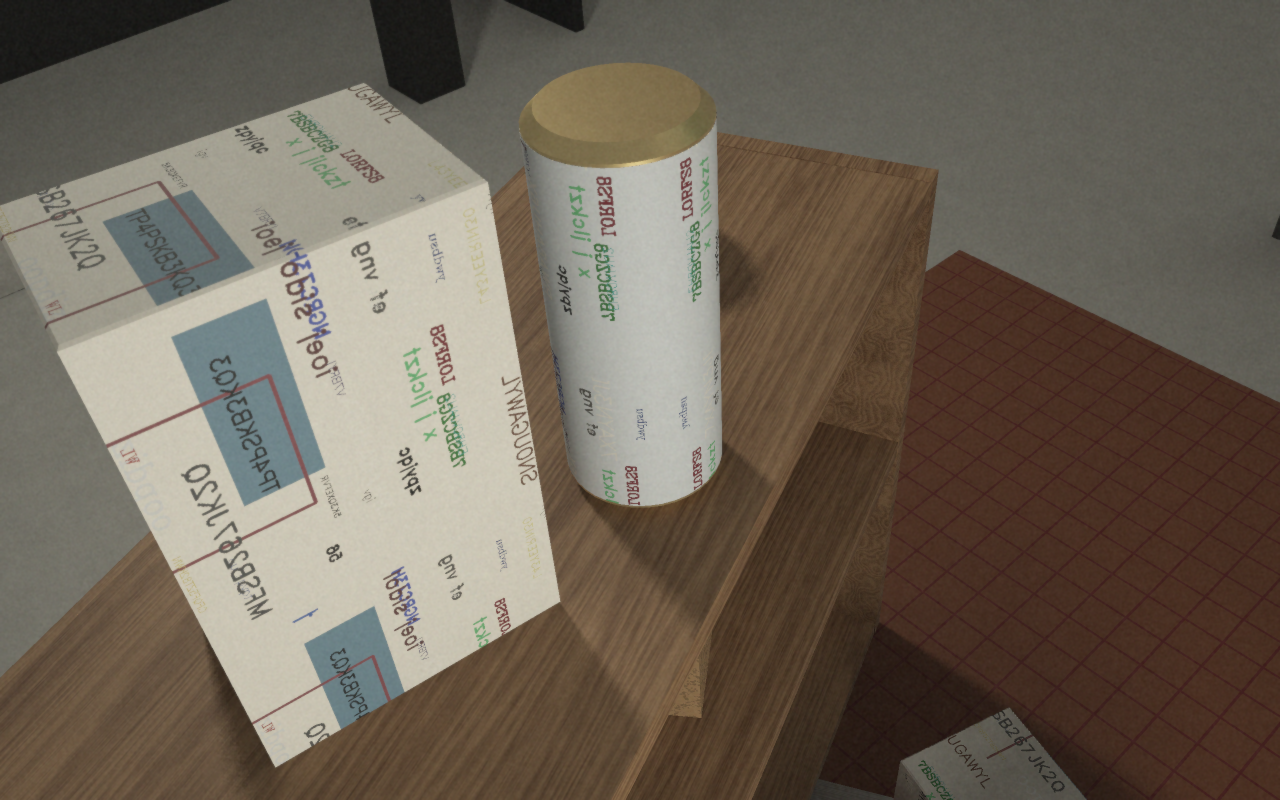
> please estimate depth for the box at (306, 397)
[A] 0.44 meters [B] 1.44 meters [C] 0.80 meters [D] 0.25 meters
D
> please estimate depth for the can at (630, 275)
[A] 0.30 meters [B] 0.51 meters
A
> please estimate depth for the spot at pixel (108, 599)
[A] 1.14 meters [B] 0.64 meters [C] 0.35 meters [D] 2.05 meters
C
> please estimate depth for the spot at pixel (632, 23)
[A] 1.73 meters [B] 5.78 meters [C] 3.16 meters [D] 10.56 meters
C
> please estimate depth for the spot at pixel (180, 93)
[A] 3.00 meters [B] 4.60 meters
A
> please estimate depth for the spot at pixel (847, 620)
[A] 0.73 meters [B] 1.47 meters
A
